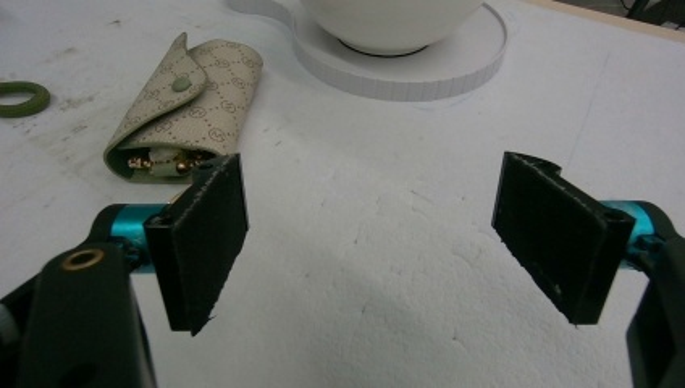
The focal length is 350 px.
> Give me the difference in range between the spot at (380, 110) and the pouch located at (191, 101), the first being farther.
About 3.8 centimeters
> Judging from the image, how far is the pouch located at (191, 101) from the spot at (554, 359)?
About 20.7 centimeters
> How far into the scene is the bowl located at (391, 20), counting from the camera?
About 20.0 centimeters
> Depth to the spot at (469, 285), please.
About 15.2 centimeters
